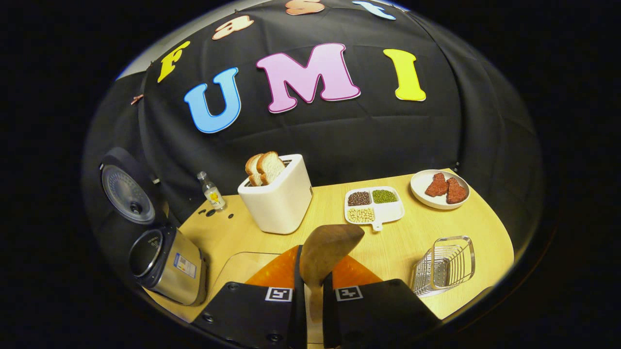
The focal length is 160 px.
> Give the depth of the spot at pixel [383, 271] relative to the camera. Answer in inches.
I'd estimate 9.1 inches.
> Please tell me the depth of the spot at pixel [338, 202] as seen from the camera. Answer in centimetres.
Somewhere near 48.1 centimetres.
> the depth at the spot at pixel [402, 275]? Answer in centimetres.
Around 20.5 centimetres.
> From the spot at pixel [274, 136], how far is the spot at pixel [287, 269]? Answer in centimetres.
Close to 59.4 centimetres.
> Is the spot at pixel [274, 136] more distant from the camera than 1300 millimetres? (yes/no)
No.
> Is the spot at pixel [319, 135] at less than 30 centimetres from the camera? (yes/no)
No.
